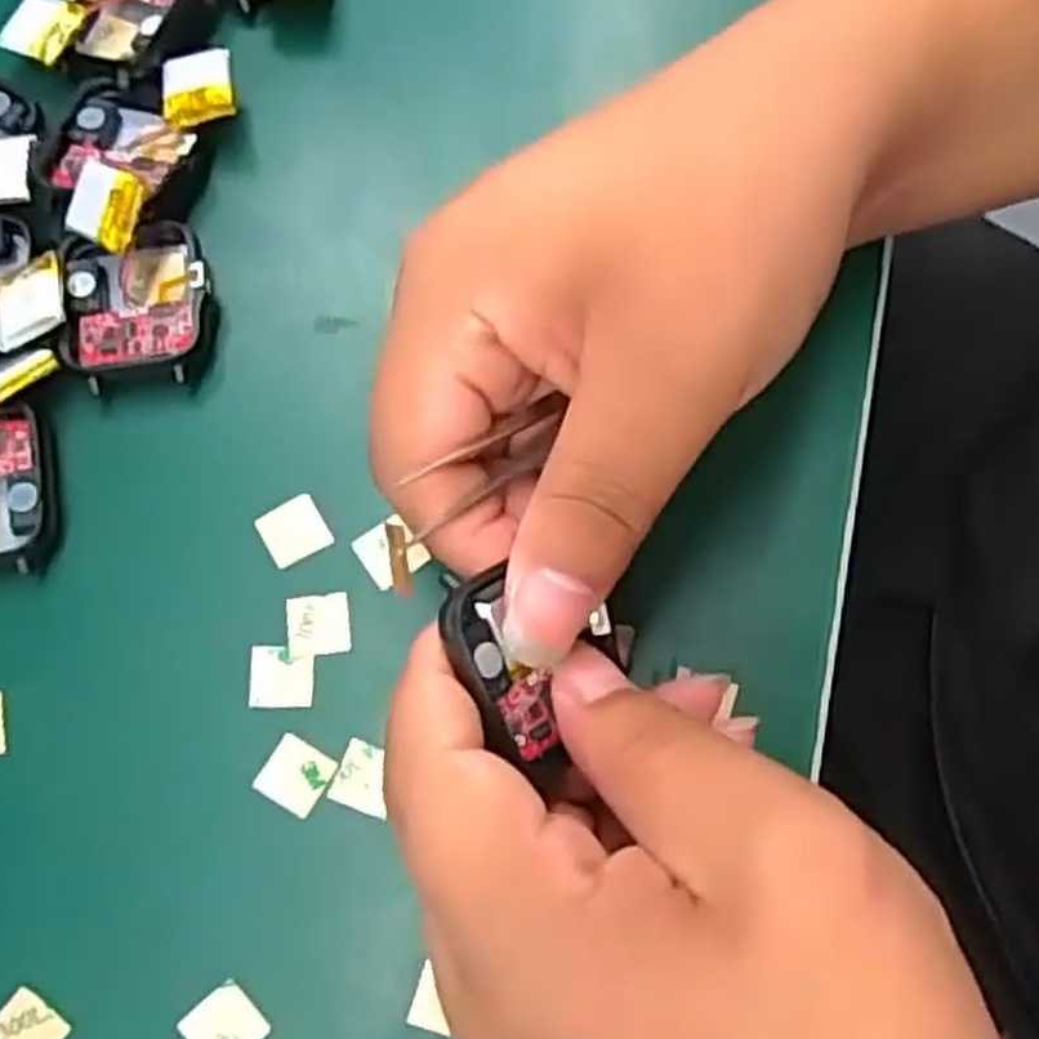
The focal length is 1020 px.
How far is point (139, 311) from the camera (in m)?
0.265
